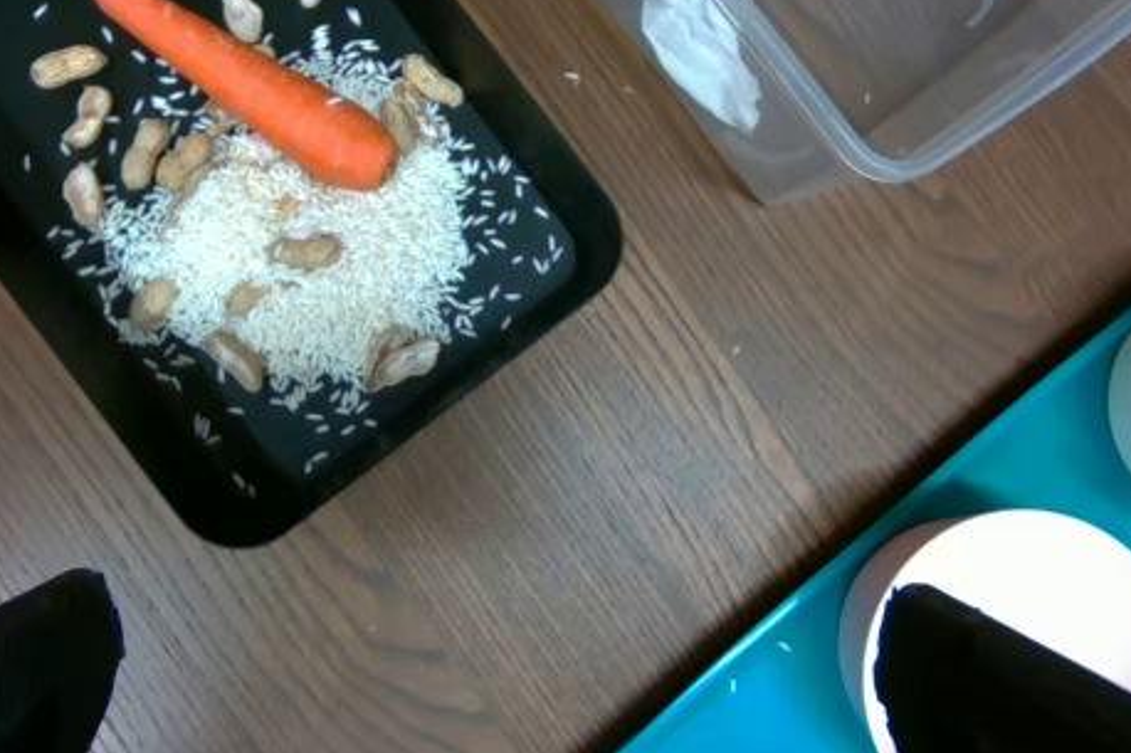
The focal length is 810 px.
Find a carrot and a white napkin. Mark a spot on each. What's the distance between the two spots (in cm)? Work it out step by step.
Carrot: at (319, 129), depth ≈ 28.7 cm
White napkin: at (692, 30), depth ≈ 31.7 cm
Gap in the image plane ≈ 14.8 cm
Depth gap = 31.7 - 28.7 = 3.0 cm
Distance = sqrt(gap in the image plane^2 + depth gap^2) = sqrt(14.8^2 + 3.0^2) = 15.1 cm
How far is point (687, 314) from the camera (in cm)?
32.9
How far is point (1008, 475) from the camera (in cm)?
33.0
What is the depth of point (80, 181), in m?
0.31
